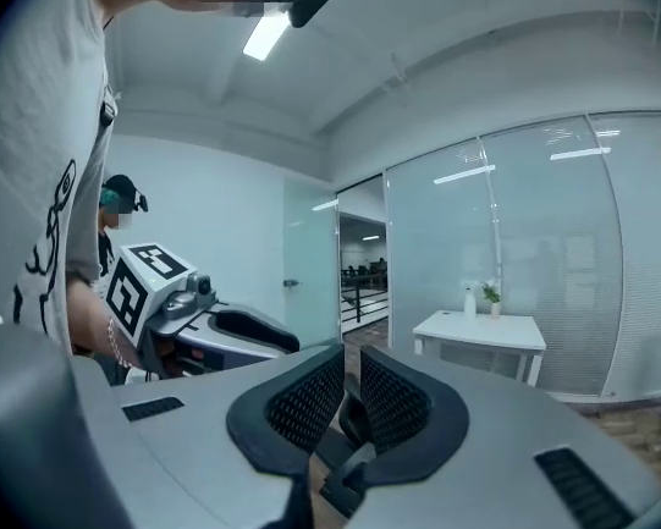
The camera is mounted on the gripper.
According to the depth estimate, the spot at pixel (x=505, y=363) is 1.0 m from the camera.
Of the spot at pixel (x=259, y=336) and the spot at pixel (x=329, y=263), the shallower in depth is the spot at pixel (x=259, y=336).
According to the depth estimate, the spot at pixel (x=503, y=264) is 1.1 m from the camera.
